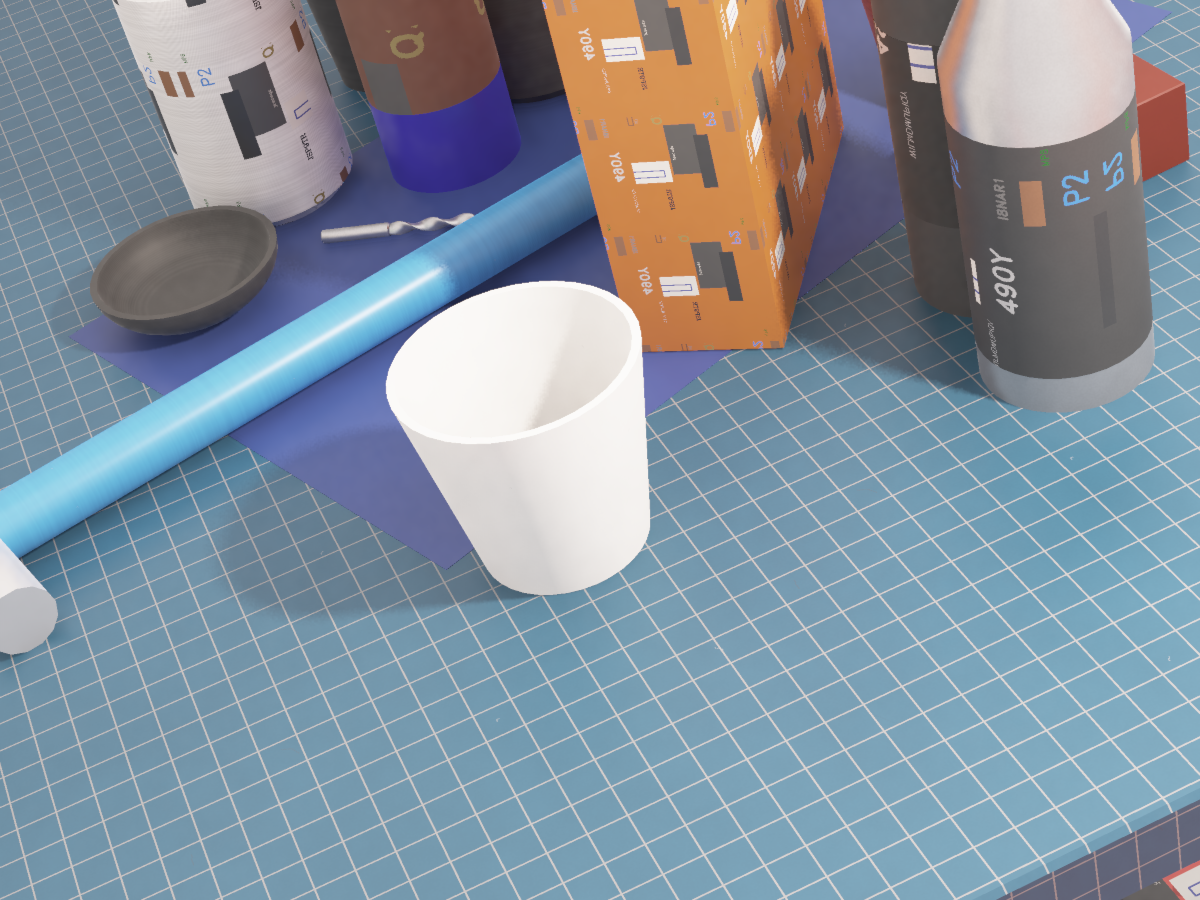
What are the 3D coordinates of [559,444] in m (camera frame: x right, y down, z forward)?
(-0.013, -0.002, 0.696)

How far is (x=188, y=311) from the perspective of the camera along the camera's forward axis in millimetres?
896

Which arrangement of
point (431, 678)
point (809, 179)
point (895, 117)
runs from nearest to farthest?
point (431, 678) → point (895, 117) → point (809, 179)

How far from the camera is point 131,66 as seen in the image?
3.708 feet

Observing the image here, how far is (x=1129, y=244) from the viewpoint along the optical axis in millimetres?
732

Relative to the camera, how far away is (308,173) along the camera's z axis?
962 millimetres

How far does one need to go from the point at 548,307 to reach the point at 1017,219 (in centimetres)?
16.0

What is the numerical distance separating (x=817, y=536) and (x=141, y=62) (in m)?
0.38

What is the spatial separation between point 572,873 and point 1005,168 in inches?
10.27

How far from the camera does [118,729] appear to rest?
29.32 inches

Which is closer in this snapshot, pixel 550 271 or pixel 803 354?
pixel 803 354

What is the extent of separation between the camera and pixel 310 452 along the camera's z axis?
841 millimetres

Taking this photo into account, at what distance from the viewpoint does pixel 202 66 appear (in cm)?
91.9

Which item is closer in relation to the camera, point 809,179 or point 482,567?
point 482,567

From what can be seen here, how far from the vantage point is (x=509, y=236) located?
0.89 meters

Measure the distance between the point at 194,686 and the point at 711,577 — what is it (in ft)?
0.59

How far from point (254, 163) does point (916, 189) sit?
1.000ft

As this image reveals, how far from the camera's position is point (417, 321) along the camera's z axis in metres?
0.89

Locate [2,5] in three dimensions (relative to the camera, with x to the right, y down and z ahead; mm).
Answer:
(-330, -246, 1224)

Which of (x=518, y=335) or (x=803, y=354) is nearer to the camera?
(x=518, y=335)

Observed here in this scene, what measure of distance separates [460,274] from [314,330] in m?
0.07

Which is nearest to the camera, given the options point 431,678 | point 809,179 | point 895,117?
point 431,678

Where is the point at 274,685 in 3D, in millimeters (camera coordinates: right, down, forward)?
(-109, 79, 745)
